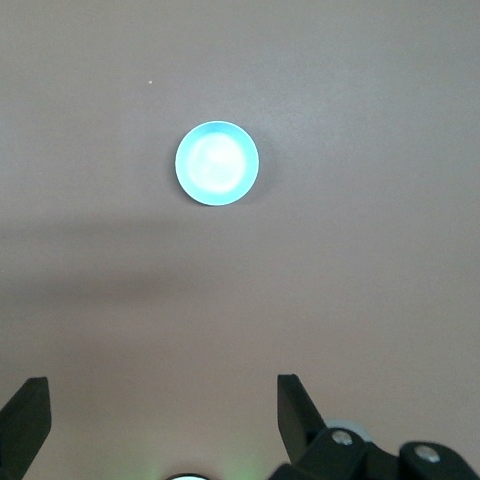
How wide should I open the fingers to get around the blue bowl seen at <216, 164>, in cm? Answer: 13
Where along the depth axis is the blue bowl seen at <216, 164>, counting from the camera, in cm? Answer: 59
